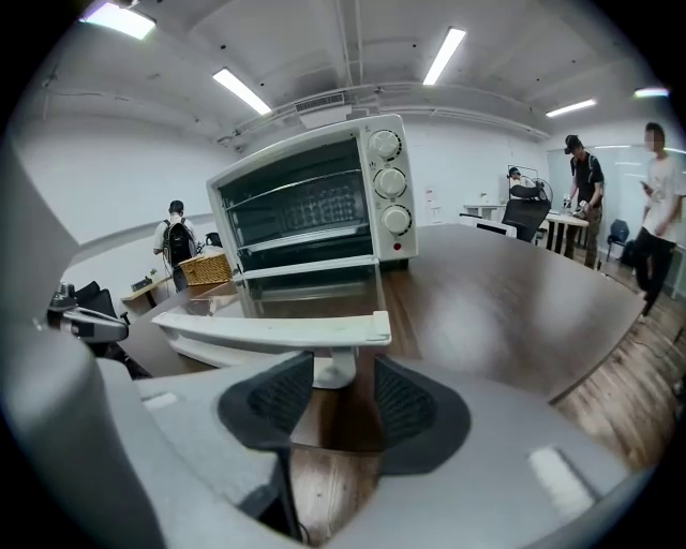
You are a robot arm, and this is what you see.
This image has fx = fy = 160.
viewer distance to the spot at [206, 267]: 0.434 m
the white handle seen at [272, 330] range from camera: 0.106 m
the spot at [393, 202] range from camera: 0.244 m
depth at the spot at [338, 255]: 0.321 m
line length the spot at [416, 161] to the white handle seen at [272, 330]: 3.937 m
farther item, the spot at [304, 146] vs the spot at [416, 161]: the spot at [416, 161]
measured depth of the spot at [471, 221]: 1.122 m
